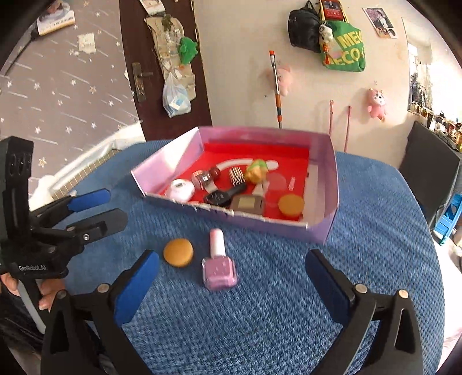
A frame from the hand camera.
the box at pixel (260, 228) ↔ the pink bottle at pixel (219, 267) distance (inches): 3
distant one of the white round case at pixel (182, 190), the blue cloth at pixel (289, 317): white round case
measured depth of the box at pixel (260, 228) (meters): 0.22
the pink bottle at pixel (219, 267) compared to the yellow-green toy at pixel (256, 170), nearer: pink bottle
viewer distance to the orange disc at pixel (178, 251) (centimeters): 20
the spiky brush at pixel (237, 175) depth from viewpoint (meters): 0.31
